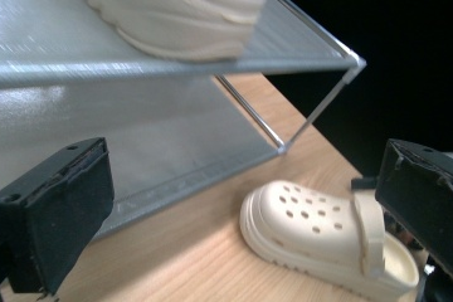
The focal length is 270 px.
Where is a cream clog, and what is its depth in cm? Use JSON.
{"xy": [313, 232], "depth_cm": 31.2}
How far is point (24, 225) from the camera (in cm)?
5.4
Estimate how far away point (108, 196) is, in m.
0.09
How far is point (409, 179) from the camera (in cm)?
7.5
